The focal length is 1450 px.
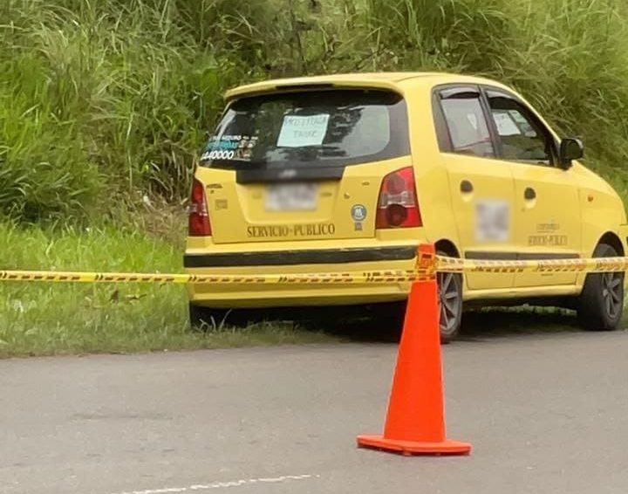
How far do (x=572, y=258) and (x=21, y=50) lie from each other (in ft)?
22.2

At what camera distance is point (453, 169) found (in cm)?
971

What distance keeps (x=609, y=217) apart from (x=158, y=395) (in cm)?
492

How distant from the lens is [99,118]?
48.4 feet

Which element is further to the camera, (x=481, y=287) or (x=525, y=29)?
(x=525, y=29)

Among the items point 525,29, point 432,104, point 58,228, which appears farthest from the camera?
point 525,29

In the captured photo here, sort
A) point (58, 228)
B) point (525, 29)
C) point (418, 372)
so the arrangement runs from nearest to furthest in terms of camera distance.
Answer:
1. point (418, 372)
2. point (58, 228)
3. point (525, 29)

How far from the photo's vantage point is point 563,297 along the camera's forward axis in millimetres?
11328

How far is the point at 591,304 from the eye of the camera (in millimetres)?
11148

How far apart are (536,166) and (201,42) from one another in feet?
22.4

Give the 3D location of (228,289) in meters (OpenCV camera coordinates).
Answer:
(-0.57, 0.28, 9.64)

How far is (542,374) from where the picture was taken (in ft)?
28.8

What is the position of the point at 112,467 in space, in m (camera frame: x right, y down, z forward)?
(-0.85, 0.93, 6.09)

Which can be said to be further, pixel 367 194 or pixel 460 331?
pixel 460 331

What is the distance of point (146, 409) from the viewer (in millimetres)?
7383

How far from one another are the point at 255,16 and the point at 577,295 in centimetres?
715

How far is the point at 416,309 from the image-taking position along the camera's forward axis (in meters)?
6.55

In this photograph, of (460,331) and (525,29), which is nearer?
(460,331)

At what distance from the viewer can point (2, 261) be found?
11.7 meters

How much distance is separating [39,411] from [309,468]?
1761 millimetres

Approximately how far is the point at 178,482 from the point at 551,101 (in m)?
12.8

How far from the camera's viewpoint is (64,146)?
14.0 metres

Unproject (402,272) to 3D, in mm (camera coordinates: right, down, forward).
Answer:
(562, 163, 9195)
